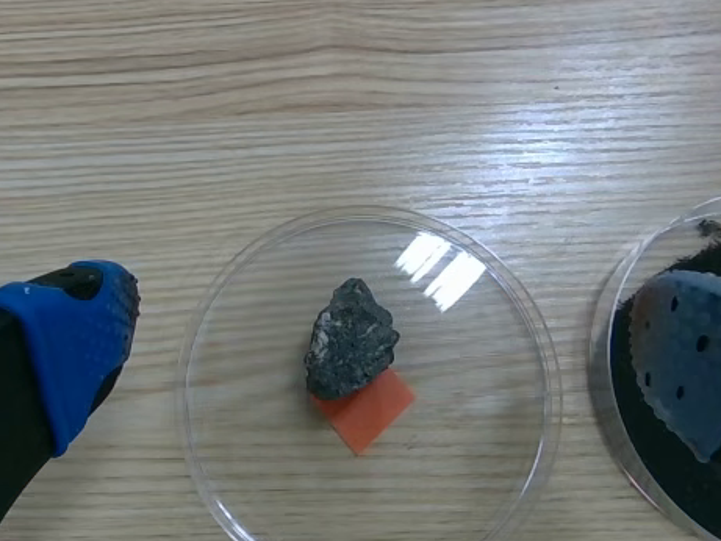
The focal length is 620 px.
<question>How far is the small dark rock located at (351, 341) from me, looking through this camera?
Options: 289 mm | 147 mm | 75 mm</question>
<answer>147 mm</answer>
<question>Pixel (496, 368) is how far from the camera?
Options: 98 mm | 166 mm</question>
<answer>166 mm</answer>
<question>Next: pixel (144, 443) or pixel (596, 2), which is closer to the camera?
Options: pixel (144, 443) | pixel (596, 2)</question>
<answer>pixel (144, 443)</answer>
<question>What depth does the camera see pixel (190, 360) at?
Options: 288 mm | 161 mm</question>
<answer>161 mm</answer>
